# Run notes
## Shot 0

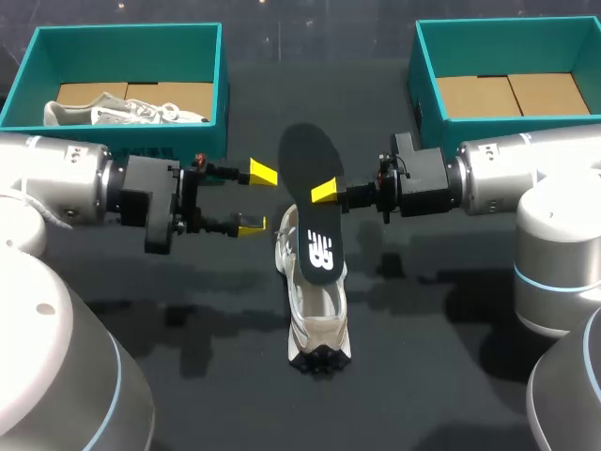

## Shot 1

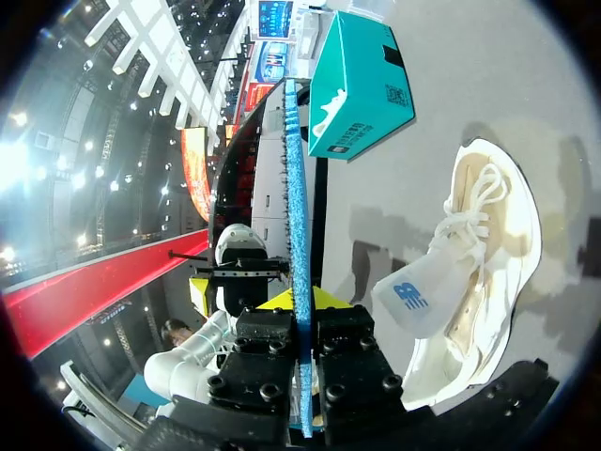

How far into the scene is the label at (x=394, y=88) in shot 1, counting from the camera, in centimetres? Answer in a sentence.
It's 28 cm away.

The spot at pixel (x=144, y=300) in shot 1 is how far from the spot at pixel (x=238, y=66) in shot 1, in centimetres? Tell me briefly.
Around 877 cm.

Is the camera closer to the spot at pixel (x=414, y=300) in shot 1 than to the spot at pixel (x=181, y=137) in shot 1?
yep

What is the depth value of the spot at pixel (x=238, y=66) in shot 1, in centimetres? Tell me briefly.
Looks like 583 cm.

